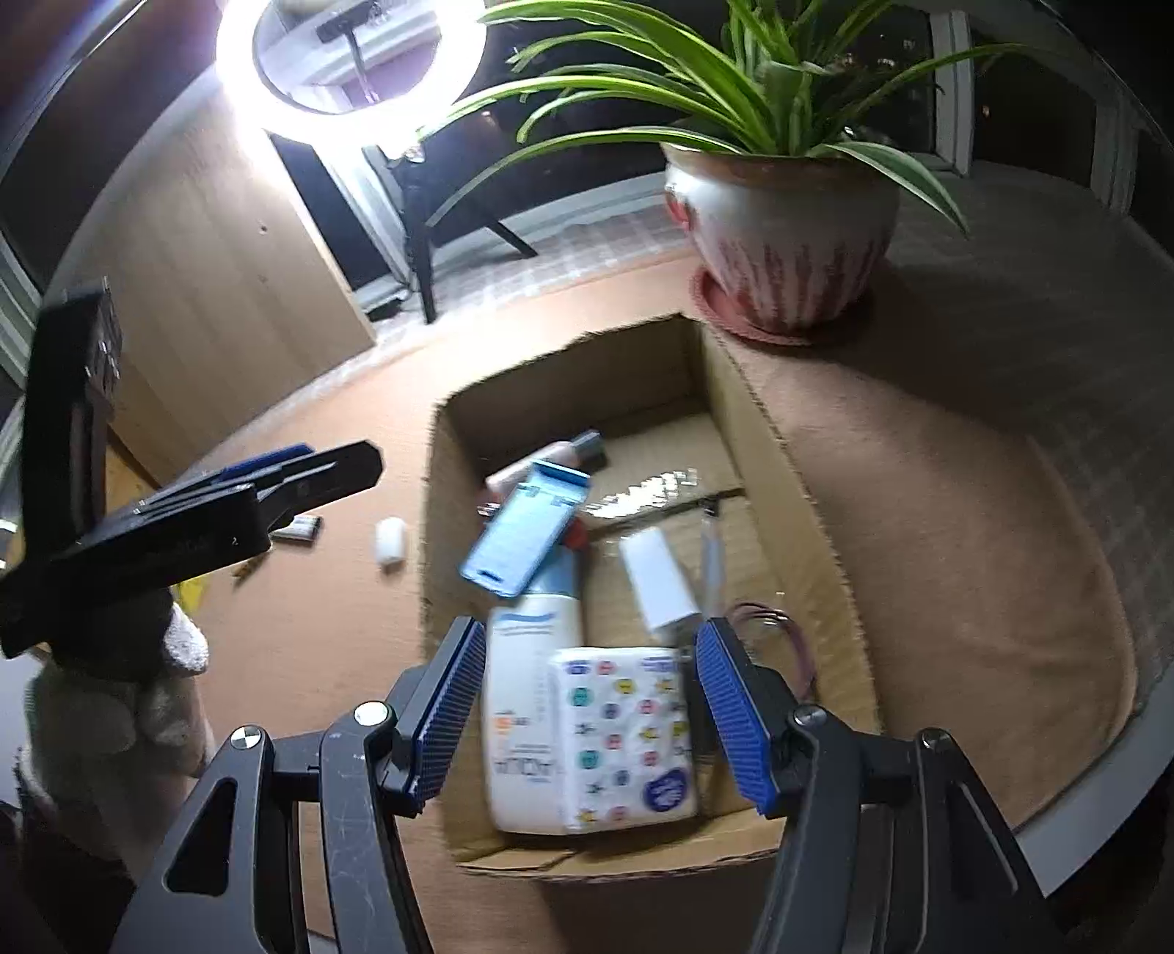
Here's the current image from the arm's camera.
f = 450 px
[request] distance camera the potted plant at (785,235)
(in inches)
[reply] 7.9 inches from the camera.
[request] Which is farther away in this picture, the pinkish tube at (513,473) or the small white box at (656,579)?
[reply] The pinkish tube is deeper.
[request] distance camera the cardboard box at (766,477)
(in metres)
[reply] Estimated at 0.205 metres.
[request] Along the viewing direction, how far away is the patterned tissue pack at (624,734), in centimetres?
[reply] Roughly 15.9 centimetres.
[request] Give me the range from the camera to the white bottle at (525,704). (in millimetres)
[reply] Approximately 186 millimetres.
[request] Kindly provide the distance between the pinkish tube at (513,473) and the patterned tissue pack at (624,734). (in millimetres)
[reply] Around 162 millimetres, point to point.
